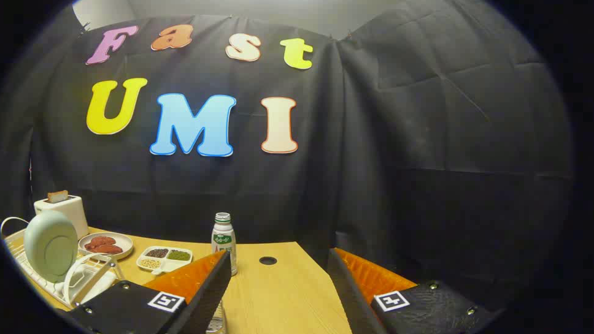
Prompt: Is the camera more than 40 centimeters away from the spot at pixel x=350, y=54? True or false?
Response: True.

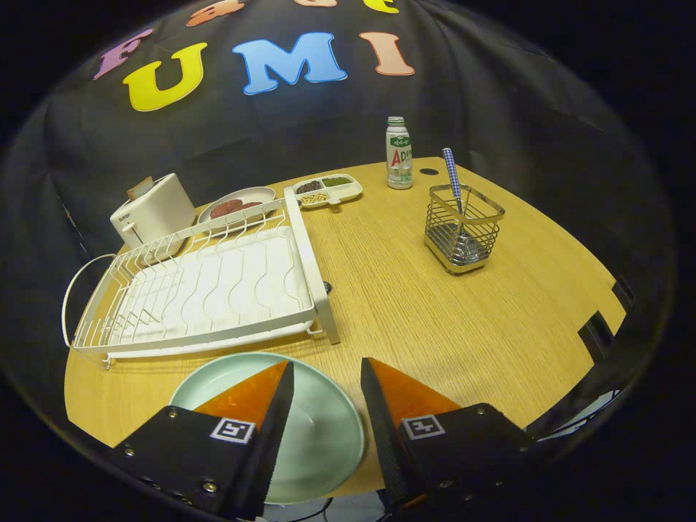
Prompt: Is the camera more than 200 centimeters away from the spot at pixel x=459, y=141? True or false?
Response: False.

